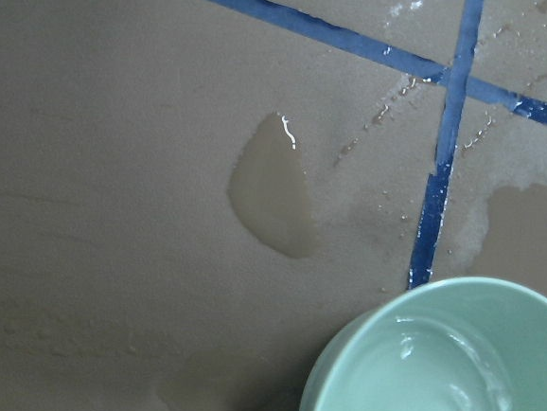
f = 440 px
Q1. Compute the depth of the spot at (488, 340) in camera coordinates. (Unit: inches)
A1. It's about 7.1 in away.

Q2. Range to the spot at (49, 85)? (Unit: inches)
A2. 6.5 in, roughly.

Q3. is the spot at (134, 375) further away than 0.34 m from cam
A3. no

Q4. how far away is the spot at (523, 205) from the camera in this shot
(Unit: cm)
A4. About 20.6 cm from the camera.

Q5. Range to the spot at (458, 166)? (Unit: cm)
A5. I'd say 20.0 cm.

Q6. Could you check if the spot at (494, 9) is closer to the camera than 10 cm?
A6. no

